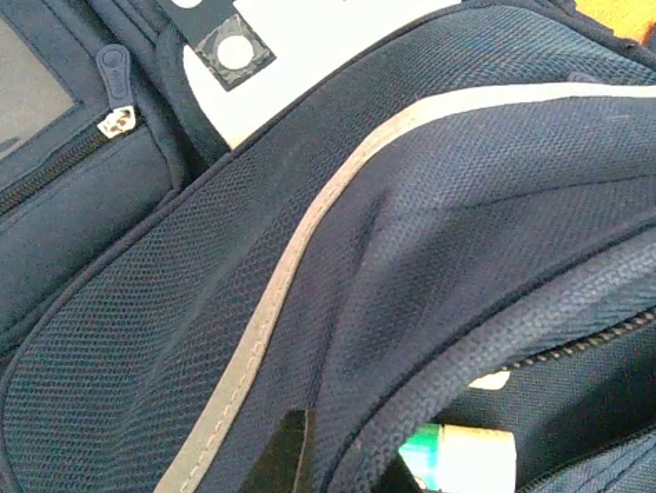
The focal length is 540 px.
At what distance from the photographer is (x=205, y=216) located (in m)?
0.17

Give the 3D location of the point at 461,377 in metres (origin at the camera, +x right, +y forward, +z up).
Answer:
(0.018, 0.074, -0.018)

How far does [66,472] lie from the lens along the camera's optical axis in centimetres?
15.3

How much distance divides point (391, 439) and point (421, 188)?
0.06 metres

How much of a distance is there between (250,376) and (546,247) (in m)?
0.07

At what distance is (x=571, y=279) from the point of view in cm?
7.9

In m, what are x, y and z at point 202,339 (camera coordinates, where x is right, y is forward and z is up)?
(-0.032, 0.139, -0.024)

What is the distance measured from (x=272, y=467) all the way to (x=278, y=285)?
2.51 inches

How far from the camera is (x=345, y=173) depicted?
135 millimetres

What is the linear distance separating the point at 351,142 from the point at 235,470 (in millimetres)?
84

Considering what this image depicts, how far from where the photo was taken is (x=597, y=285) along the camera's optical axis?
0.08 m

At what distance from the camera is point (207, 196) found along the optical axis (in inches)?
7.03

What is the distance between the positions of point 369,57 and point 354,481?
0.435 ft

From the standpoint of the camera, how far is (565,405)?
0.18m

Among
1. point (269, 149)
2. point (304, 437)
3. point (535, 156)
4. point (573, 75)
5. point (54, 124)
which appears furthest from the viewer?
point (54, 124)

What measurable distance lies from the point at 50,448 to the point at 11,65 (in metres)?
0.18

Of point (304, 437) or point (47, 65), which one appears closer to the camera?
point (304, 437)

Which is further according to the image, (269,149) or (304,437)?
(269,149)

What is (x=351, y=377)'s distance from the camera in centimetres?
8.7

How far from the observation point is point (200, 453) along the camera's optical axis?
12.2 centimetres

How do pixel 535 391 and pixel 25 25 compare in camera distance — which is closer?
pixel 535 391

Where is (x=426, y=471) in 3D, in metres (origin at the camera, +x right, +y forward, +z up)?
(0.030, 0.163, -0.069)

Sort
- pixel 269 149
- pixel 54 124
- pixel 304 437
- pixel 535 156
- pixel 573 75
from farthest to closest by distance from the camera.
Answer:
pixel 54 124, pixel 269 149, pixel 573 75, pixel 535 156, pixel 304 437
